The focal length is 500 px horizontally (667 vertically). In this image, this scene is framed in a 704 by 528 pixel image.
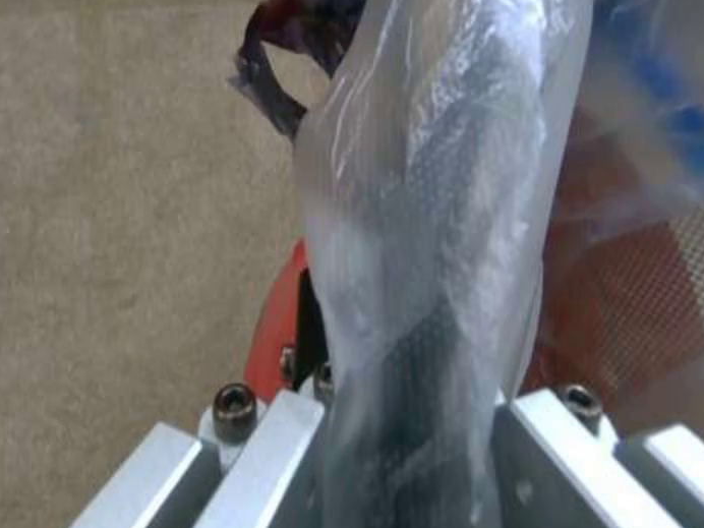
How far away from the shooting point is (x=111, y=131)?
0.601m

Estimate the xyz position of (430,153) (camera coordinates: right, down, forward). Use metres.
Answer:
(0.014, -0.015, 0.092)

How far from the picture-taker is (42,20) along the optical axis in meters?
0.678

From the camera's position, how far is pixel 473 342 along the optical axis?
9.2 cm

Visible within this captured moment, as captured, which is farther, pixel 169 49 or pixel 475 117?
pixel 169 49

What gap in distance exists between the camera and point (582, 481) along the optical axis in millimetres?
75

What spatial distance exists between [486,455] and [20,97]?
696 mm

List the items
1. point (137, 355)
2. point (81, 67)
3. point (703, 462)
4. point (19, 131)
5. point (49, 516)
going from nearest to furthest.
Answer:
1. point (703, 462)
2. point (49, 516)
3. point (137, 355)
4. point (19, 131)
5. point (81, 67)

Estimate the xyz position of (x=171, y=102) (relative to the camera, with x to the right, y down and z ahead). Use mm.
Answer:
(-242, -162, 648)

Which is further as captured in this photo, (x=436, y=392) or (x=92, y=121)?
(x=92, y=121)

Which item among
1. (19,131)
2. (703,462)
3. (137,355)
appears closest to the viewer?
(703,462)

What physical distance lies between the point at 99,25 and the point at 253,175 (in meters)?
0.312

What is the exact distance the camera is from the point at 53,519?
15.14 inches

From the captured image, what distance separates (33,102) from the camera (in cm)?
59.8

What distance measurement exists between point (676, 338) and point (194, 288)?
428 millimetres

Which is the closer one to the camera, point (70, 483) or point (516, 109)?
point (516, 109)

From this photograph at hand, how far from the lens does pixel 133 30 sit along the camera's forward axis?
0.706 metres

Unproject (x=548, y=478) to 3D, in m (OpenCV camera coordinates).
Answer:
(0.031, 0.026, 0.081)

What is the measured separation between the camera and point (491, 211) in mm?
92

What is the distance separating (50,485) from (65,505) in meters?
0.019

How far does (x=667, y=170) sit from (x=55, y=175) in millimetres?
586

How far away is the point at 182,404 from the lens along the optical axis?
1.488ft

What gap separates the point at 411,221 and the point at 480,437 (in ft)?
0.106
